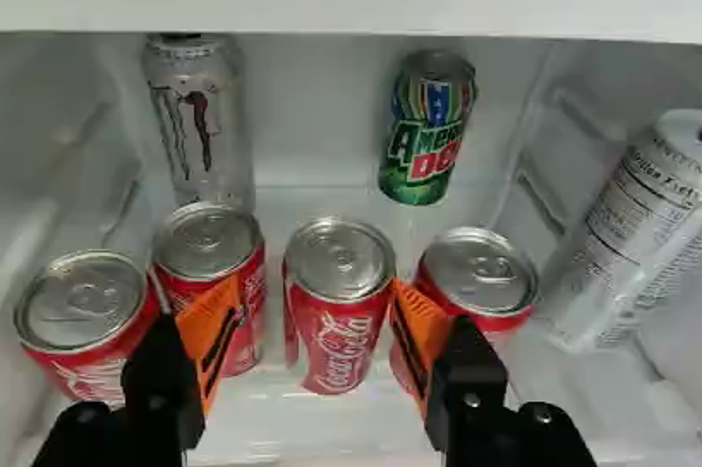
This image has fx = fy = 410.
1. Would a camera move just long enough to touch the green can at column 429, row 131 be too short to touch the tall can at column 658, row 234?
No.
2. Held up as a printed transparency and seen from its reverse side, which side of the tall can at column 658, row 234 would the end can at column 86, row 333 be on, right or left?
Right.
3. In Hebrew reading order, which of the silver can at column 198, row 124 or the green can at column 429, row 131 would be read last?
The silver can.
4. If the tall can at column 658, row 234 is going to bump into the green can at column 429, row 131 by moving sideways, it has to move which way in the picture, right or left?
Left.
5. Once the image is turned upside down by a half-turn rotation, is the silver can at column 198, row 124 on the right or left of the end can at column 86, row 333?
Left.
